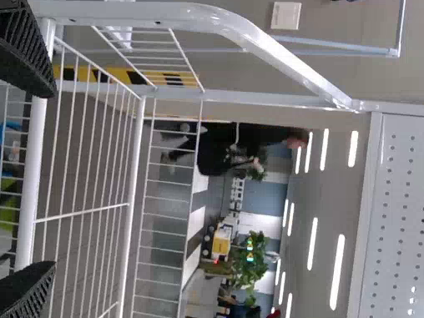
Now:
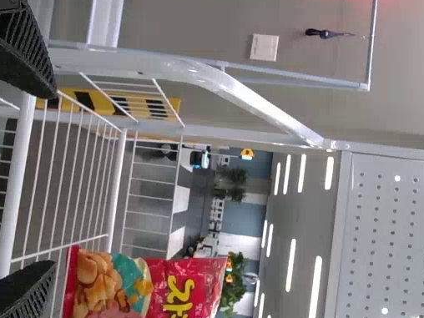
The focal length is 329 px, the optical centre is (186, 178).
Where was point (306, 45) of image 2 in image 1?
[331, 11]
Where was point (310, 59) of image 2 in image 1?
[335, 26]
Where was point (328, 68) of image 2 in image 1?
[354, 34]
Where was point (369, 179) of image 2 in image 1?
[401, 141]
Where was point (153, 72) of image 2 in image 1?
[171, 20]
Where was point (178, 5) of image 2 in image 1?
out of view
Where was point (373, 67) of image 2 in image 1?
[404, 31]
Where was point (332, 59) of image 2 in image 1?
[359, 25]
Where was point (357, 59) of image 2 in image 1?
[386, 24]
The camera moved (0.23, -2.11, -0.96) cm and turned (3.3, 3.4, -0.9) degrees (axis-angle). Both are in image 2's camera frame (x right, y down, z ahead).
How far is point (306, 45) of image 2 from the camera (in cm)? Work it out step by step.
In image 1: (331, 11)
Lens distortion: small
Corrected for the turn = (331, 11) rotated by (-3.3, -3.4, 0.9) degrees = (307, 40)
Disparity in y = 40 - 45 = -5 px, too small to triangulate
Estimated depth ≈ 148.9 cm
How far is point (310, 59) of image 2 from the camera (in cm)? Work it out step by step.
In image 1: (335, 26)
Lens distortion: small
Corrected for the turn = (335, 26) rotated by (-3.3, -3.4, 0.9) degrees = (311, 54)
Disparity in y = 54 - 59 = -5 px, too small to triangulate
Estimated depth ≈ 148.2 cm
